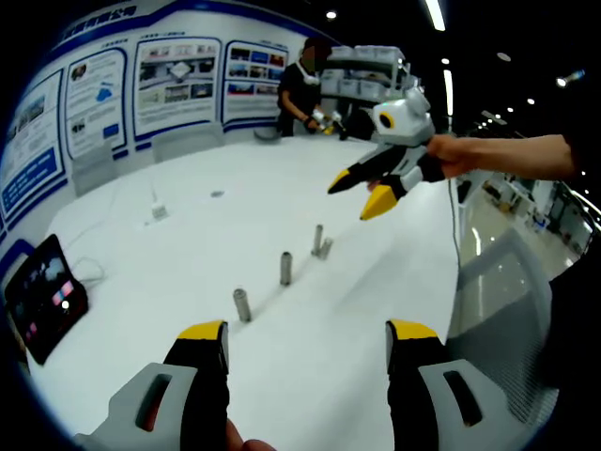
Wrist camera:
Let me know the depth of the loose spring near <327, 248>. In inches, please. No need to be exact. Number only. 14
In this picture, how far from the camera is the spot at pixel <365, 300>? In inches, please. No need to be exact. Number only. 11
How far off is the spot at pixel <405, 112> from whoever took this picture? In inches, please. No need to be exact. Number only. 8
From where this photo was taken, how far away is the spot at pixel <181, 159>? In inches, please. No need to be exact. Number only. 32
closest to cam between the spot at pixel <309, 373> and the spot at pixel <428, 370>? spot at pixel <428, 370>
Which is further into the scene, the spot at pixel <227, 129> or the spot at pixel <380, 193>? spot at pixel <227, 129>
